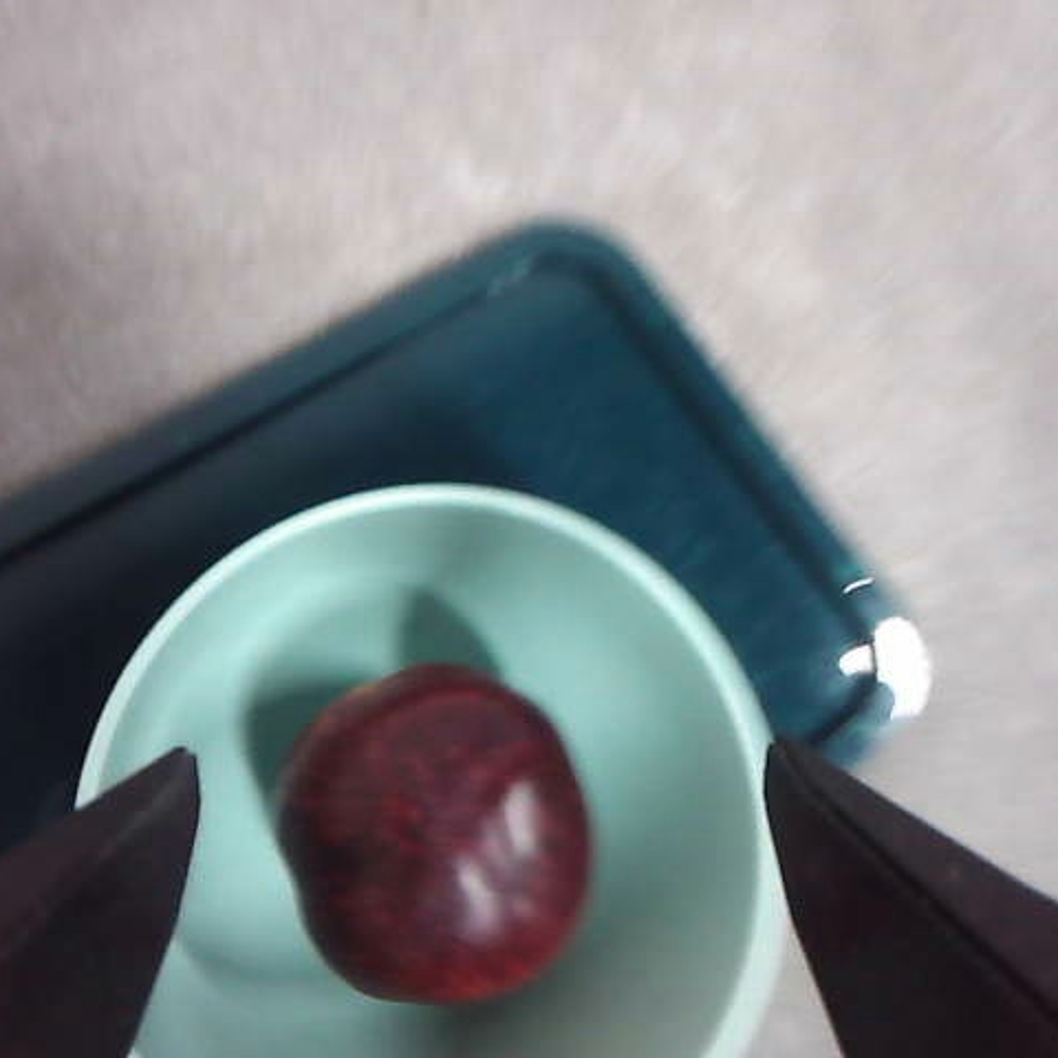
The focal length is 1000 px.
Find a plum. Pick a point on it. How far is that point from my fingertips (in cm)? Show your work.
Where the fingertips would meet: at (493, 770), depth ≈ 12.3 cm
Plum: at (483, 884), depth ≈ 16.6 cm
Ahead = object depth - fingertip depth = 16.6 - 12.3 = 4.3 cm
Right of the fingertips ≈ -0.1 cm
Down from the fingertips ≈ 2.9 cm
Total distance = √(ahead² + right² + down²) = √(4.3² + (-0.1)² + 2.9²) = 5.2 cm
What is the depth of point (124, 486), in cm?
22.5
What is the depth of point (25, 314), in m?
0.234
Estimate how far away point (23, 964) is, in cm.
8.4
